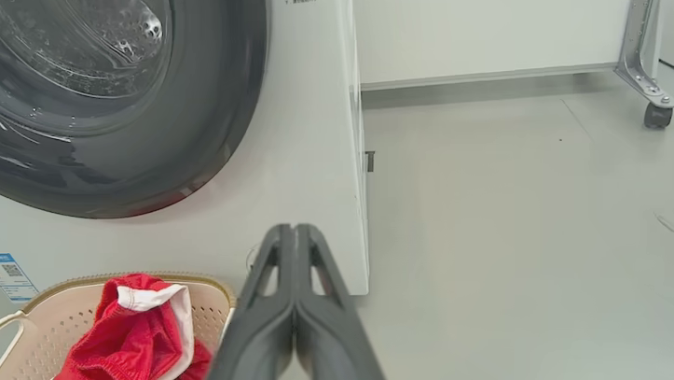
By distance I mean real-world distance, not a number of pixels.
Prompt: How far is it from the point at column 237, row 106 over to the point at column 239, row 223? Tell me briefly.
Response: Approximately 183 millimetres.

Prompt: How far is it from the point at column 516, row 200 over to the point at column 574, row 190? Tell me briefly.
Response: Approximately 99 millimetres.

Prompt: How far is it from the point at column 30, row 167 over to the point at column 399, row 324? Tell me briefly.
Response: Approximately 487 millimetres.

